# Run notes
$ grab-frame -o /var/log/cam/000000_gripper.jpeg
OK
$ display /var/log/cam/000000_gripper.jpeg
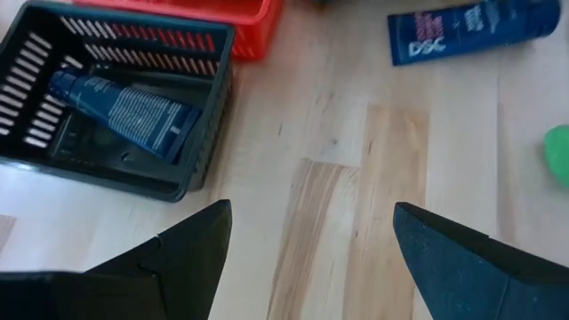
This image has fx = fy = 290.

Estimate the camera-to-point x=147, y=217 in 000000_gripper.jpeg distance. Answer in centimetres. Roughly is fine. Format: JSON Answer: {"value_cm": 20}
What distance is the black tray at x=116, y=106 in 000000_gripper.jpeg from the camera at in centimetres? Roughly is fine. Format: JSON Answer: {"value_cm": 20}
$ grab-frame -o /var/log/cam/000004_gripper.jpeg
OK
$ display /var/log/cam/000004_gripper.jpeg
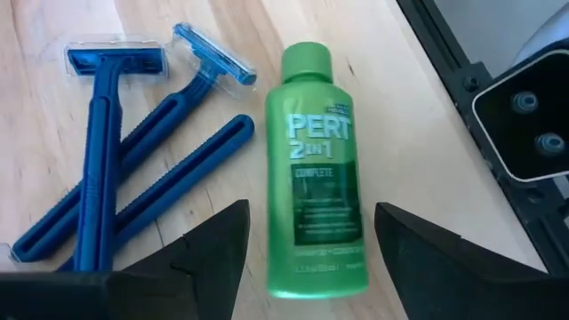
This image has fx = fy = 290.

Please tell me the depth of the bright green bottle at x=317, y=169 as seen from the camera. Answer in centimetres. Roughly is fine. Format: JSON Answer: {"value_cm": 10}
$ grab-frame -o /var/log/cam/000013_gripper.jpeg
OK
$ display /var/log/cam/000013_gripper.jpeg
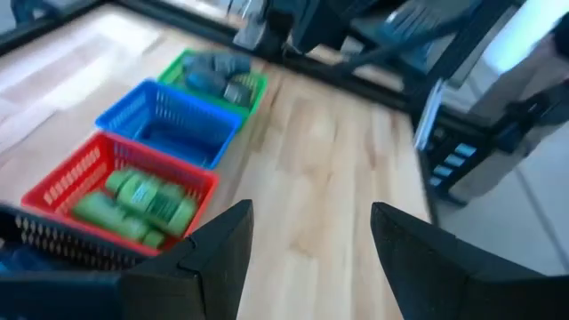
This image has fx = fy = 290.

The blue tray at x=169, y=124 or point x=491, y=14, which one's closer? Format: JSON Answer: {"value": "blue tray at x=169, y=124"}
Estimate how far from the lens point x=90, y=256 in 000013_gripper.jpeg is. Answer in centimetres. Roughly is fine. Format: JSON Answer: {"value_cm": 28}
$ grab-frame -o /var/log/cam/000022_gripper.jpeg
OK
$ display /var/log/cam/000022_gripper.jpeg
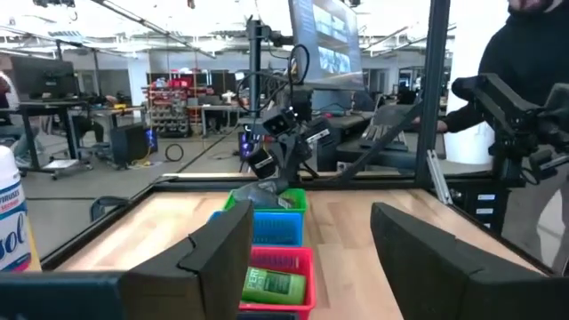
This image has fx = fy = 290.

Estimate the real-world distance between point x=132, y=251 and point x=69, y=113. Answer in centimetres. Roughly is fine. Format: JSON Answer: {"value_cm": 359}
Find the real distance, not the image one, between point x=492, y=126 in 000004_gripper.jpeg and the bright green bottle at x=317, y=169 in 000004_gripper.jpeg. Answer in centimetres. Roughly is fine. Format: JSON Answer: {"value_cm": 8}
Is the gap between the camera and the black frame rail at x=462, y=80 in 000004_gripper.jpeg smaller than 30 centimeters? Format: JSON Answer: {"value": true}
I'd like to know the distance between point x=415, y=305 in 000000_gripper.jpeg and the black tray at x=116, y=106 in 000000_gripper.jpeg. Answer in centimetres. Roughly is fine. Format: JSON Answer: {"value_cm": 24}
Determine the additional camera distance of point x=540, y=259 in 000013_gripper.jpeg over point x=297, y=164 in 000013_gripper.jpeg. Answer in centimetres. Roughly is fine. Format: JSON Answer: {"value_cm": 122}
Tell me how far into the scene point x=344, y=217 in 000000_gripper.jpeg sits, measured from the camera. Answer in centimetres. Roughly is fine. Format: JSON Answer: {"value_cm": 19}
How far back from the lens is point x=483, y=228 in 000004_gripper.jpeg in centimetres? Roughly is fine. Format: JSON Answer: {"value_cm": 13}
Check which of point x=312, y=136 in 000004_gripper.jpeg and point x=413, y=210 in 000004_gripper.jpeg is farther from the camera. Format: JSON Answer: {"value": "point x=413, y=210 in 000004_gripper.jpeg"}
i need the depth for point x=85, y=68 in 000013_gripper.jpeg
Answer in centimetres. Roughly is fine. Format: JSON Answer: {"value_cm": 47}
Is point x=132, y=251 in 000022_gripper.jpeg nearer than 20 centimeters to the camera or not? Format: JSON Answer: {"value": false}
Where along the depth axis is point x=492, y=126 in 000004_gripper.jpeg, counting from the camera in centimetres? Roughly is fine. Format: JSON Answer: {"value_cm": 12}
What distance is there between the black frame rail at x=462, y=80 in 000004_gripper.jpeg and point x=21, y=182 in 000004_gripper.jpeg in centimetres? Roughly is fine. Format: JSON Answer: {"value_cm": 20}
